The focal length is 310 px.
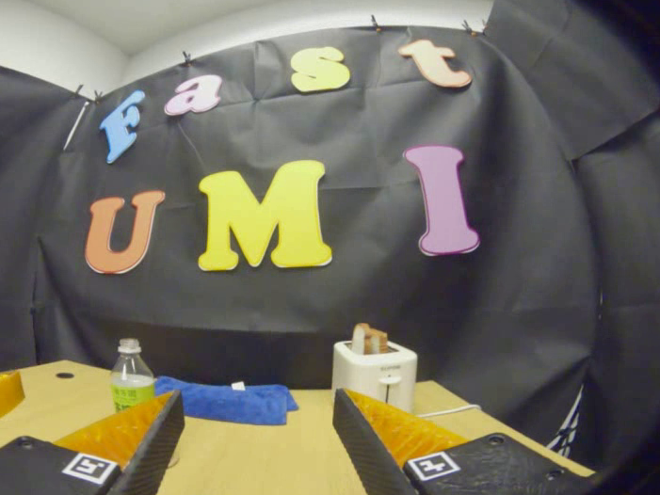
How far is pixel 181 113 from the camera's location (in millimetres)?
990

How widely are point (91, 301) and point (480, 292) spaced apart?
1174 millimetres

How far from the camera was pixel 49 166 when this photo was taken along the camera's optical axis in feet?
3.167

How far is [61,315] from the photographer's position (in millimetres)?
803

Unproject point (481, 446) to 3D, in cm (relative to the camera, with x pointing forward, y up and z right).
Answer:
(7.2, -6.8, 5.6)

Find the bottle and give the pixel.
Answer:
(131,376)

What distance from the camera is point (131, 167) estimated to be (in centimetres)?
95.5

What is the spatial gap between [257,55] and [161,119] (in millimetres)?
494

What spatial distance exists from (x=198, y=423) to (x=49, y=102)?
1784 mm

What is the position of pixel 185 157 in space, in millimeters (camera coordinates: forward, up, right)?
(918, 357, -456)

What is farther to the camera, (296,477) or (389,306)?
(389,306)

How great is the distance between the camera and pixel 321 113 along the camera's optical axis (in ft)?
2.902

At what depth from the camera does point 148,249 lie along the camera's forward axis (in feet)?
2.714

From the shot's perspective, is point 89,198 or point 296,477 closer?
point 296,477

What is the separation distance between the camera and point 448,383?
0.697 meters

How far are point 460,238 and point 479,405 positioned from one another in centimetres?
48.4

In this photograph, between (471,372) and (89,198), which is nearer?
(471,372)

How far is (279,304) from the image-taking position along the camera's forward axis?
74.4 cm
